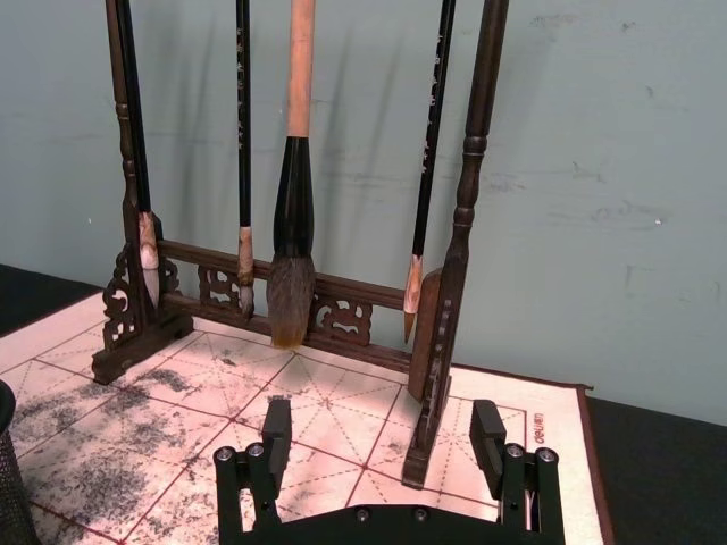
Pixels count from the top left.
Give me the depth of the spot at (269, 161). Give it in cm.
41.2

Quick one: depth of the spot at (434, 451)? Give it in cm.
30.6

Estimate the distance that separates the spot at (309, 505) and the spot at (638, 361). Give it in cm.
29.0

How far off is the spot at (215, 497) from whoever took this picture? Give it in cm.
25.7

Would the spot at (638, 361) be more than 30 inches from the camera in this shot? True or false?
False.

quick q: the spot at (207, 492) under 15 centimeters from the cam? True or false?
False.

